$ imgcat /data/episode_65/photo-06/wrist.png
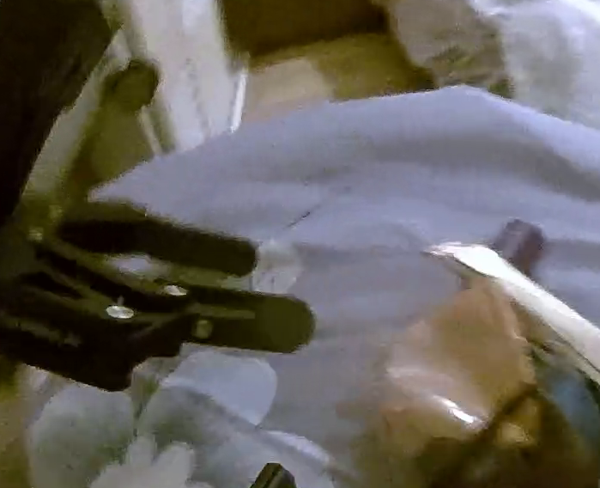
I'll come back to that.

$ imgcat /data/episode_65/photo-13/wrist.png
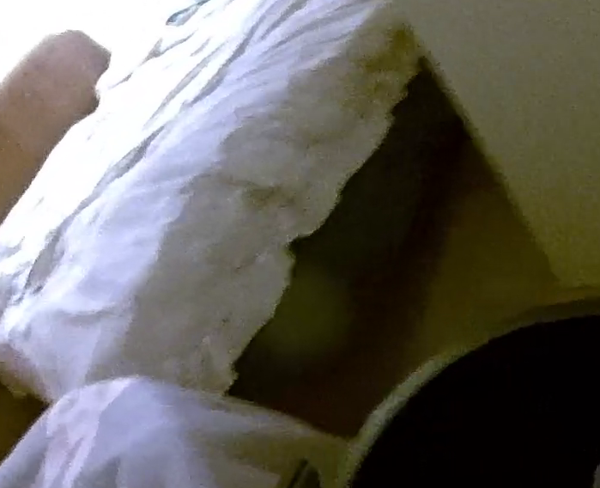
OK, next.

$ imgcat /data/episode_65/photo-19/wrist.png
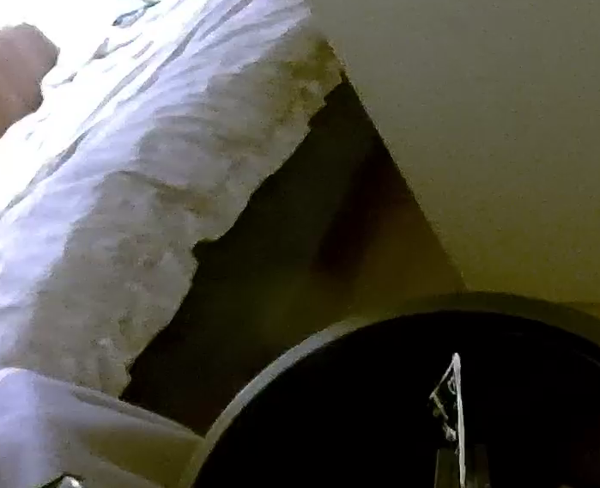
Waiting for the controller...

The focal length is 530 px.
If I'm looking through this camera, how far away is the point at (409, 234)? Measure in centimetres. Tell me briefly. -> It's about 102.3 cm away.
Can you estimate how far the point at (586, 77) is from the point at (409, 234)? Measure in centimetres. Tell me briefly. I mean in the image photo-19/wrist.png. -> I'd say 58.2 cm.
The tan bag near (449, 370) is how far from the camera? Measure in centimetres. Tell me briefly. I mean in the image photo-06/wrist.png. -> Its depth is about 18.8 cm.
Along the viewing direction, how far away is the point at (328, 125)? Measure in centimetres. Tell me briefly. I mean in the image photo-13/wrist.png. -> It's roughly 82.2 cm from the lens.
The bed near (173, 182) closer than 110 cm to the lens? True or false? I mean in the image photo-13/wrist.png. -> true
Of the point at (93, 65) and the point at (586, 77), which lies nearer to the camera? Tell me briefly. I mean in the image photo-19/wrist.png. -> I'd say the point at (586, 77).
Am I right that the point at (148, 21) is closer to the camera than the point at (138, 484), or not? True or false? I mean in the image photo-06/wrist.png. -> false
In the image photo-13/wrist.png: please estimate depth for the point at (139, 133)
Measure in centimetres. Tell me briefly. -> 166.2 cm from the camera.
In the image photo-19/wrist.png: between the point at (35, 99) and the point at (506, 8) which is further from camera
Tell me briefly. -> Farther: the point at (35, 99)
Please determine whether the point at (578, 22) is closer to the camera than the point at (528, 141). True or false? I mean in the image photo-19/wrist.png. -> true
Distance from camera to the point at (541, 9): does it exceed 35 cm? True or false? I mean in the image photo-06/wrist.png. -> true
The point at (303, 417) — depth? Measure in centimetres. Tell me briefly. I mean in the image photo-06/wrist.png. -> I'd say 23.1 cm.
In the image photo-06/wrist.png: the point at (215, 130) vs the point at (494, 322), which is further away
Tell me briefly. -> Probably the point at (215, 130).
